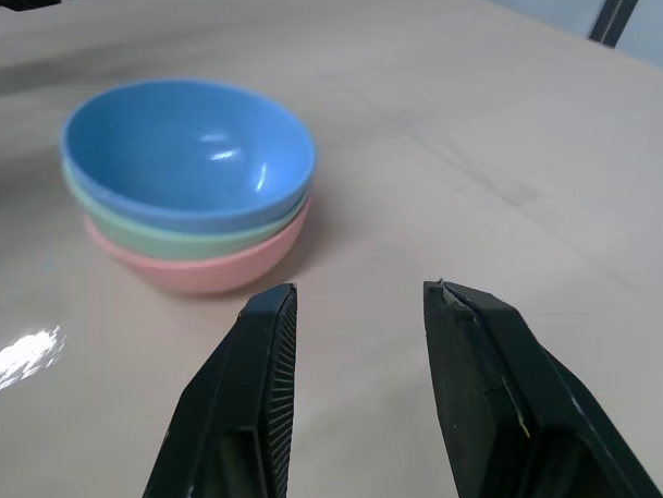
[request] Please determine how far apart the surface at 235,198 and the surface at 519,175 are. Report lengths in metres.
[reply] Roughly 0.237 metres
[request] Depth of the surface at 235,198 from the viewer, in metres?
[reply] Roughly 0.278 metres
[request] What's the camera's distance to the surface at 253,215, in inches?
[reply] Roughly 7.9 inches
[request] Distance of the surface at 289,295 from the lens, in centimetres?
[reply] Roughly 8.9 centimetres
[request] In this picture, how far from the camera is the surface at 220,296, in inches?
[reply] Roughly 10.2 inches
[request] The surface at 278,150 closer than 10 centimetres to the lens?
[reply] No
